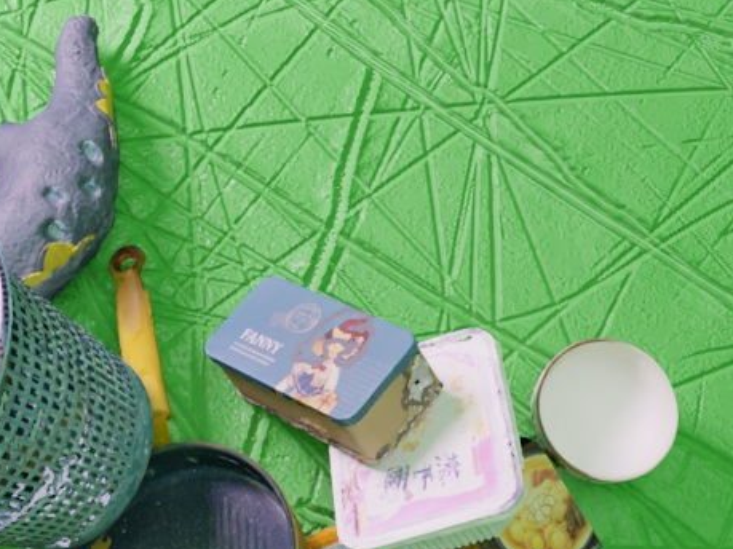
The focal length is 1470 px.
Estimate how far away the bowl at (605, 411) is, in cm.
114.6
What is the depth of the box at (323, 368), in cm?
108.2
